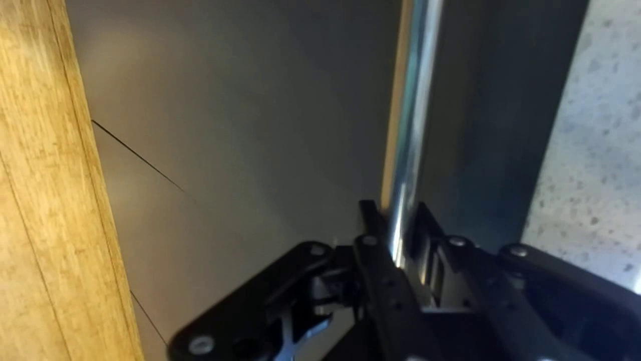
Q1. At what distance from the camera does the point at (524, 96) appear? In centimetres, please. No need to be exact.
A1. Estimated at 13 cm.

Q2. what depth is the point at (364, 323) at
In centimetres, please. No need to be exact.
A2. 9 cm.

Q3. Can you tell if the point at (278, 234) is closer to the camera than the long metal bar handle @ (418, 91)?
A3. No.

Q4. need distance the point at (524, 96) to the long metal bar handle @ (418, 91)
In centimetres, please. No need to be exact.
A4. Close to 4 cm.

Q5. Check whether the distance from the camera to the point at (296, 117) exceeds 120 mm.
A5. Yes.

